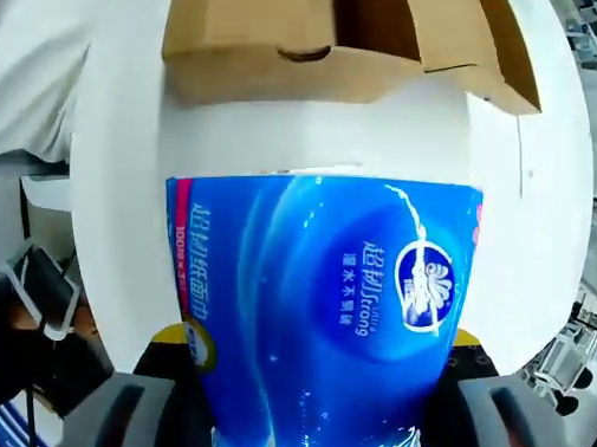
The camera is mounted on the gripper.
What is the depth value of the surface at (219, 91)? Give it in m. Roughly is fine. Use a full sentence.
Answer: The surface at (219, 91) has a depth from the camera of 0.16 m.
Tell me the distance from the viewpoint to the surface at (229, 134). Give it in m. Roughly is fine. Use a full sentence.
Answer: The range from the camera to the surface at (229, 134) is 0.19 m.
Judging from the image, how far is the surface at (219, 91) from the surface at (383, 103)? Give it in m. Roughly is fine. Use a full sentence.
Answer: The straight-line distance between the surface at (219, 91) and the surface at (383, 103) is 0.15 m.
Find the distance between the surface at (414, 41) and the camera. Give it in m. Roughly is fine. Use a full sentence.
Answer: The camera sees the surface at (414, 41) at a depth of 0.12 m.
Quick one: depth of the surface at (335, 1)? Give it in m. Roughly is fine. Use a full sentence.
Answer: The camera is separated from the surface at (335, 1) by 0.18 m.
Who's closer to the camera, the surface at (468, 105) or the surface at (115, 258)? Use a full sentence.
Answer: In the comparison between the surface at (468, 105) and the surface at (115, 258), the closer to the camera is the surface at (115, 258).
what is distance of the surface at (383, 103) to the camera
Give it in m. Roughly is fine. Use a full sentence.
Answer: The distance from the camera to the surface at (383, 103) comes out to 0.21 m.
